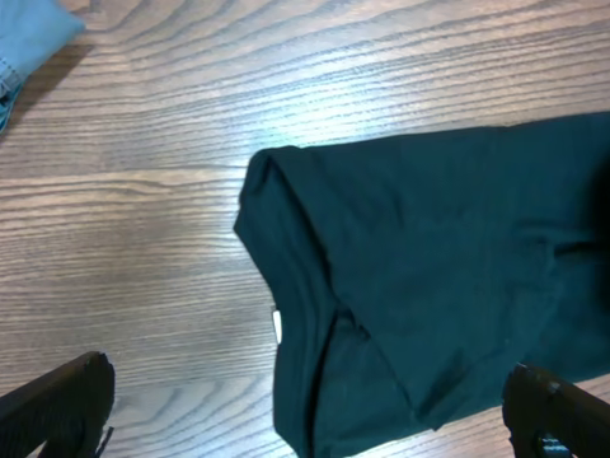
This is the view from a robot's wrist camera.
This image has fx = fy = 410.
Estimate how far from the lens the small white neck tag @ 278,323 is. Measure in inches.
12.5 in.
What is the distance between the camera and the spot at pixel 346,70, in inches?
12.5 in.
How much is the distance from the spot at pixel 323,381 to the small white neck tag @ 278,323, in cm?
5.4 cm.
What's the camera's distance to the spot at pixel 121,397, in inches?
11.8 in.
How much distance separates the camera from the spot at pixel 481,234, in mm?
338 mm.
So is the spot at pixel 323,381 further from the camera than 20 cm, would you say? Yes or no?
Yes.
